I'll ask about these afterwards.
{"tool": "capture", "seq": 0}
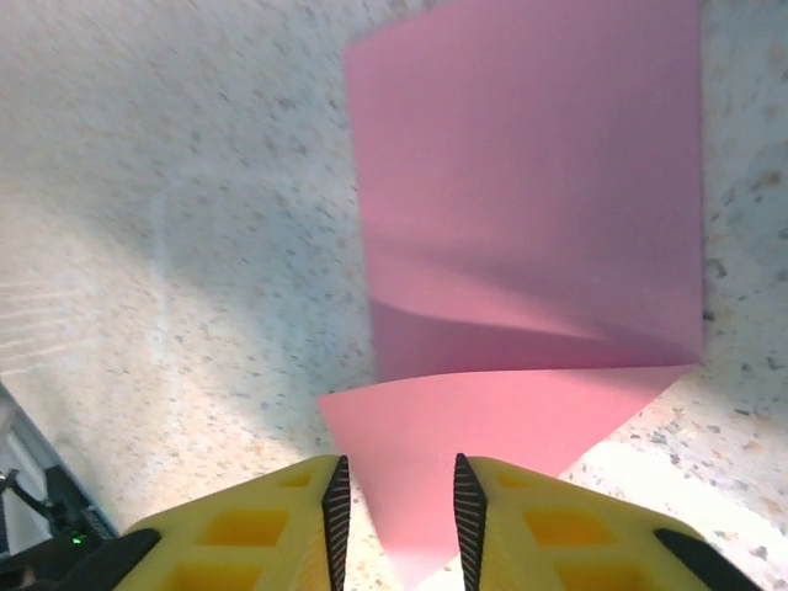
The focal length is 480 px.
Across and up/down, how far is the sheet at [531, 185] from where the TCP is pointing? Move the gripper 3 centimeters to the right and 4 centimeters up.
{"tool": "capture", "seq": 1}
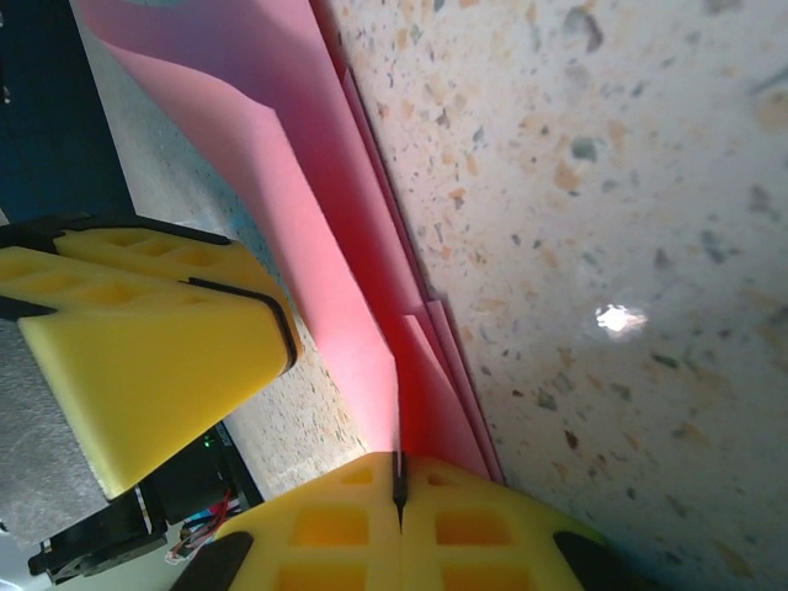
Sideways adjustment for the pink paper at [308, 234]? From here, 2 centimeters to the left.
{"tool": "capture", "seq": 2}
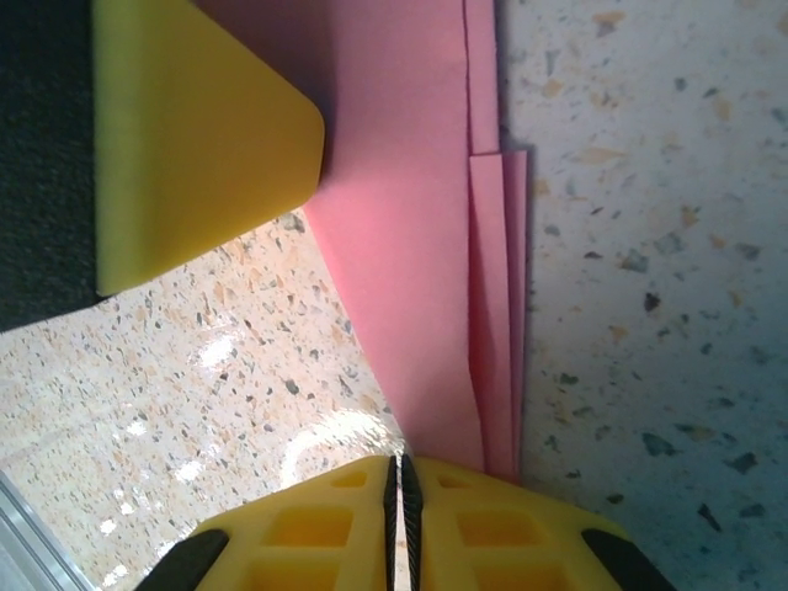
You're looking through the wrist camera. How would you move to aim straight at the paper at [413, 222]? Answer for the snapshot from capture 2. That's 0 centimeters to the right and 5 centimeters up.
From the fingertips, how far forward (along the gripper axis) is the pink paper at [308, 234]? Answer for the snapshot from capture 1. 2 centimeters or so.
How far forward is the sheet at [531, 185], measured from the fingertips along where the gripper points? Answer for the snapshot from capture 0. About 6 centimeters along the axis.
